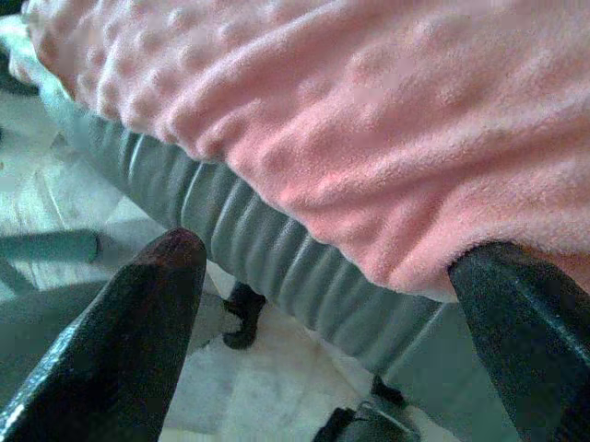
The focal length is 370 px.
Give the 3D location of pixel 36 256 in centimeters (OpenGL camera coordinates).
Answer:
(-57.1, -8.5, -81.8)

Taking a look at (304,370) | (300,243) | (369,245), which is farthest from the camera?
(304,370)

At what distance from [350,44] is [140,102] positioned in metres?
0.11

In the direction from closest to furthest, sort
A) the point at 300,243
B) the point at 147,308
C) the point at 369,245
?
the point at 147,308 → the point at 369,245 → the point at 300,243

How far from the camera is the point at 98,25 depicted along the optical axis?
0.644 ft

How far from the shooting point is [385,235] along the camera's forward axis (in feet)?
0.38

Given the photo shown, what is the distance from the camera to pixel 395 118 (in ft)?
0.34

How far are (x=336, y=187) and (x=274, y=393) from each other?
647 millimetres

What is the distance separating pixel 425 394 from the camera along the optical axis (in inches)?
7.42

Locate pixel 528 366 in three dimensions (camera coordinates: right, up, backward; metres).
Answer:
(0.044, -0.028, -0.070)

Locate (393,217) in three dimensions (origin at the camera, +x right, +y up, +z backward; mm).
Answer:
(29, 0, -112)

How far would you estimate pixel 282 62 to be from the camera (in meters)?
0.13

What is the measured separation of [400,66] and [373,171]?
31 mm

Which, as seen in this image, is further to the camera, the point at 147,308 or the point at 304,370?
the point at 304,370

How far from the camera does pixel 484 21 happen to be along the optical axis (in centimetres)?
9.7

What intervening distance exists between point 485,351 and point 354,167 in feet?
0.20

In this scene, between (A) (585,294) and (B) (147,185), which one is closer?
(A) (585,294)

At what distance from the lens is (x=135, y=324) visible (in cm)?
6.4

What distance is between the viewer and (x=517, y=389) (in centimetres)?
7.5

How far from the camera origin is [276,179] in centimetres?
13.4

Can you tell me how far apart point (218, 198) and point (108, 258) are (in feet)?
2.36

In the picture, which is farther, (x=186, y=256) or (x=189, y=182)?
(x=189, y=182)

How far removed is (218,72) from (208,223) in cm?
11.3
